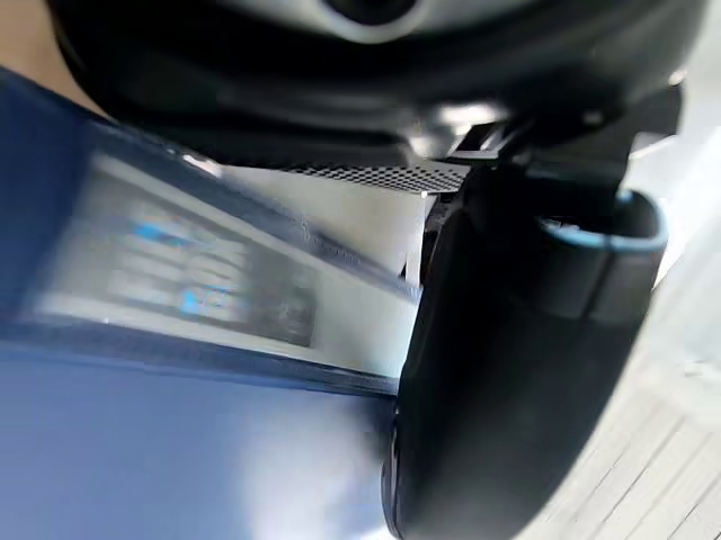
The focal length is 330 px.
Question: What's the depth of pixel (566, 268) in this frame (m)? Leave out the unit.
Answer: 0.044

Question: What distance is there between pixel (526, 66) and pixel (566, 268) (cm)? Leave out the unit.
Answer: 2.6

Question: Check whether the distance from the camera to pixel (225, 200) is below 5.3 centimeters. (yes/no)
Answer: No.

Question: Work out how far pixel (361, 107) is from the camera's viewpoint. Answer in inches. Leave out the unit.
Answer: 1.9

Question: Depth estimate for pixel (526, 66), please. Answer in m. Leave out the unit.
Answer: 0.042

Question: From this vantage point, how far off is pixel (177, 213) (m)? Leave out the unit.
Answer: 0.064

